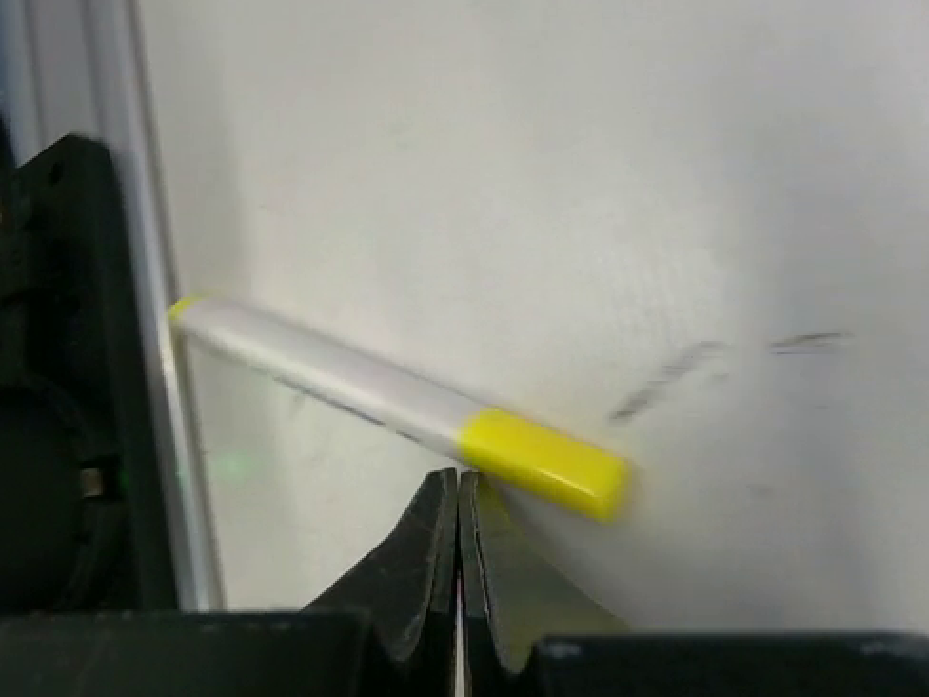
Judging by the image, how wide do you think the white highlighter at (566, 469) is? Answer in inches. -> Approximately 0.5 inches
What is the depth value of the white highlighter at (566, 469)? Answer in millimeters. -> Approximately 134 millimeters
